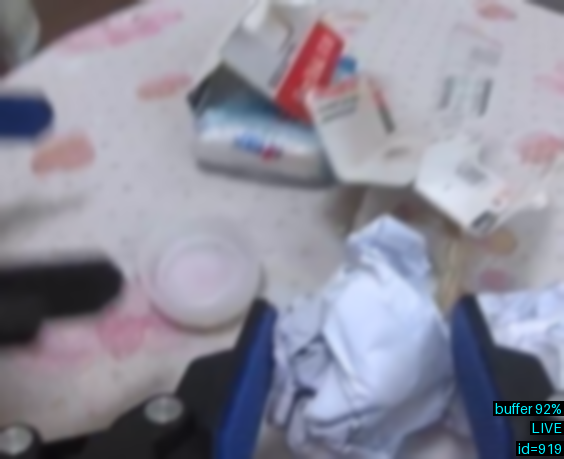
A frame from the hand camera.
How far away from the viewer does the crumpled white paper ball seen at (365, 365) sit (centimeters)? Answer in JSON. {"result_cm": 10.1}
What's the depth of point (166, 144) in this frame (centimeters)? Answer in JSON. {"result_cm": 22.1}
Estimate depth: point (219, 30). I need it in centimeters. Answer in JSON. {"result_cm": 28.5}
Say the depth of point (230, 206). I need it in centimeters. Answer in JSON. {"result_cm": 19.7}
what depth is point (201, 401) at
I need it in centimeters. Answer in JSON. {"result_cm": 9.0}
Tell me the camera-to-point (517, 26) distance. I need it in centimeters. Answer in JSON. {"result_cm": 29.6}
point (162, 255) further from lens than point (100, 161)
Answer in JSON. {"result": false}
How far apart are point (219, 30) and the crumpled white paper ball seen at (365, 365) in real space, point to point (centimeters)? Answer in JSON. {"result_cm": 23.8}
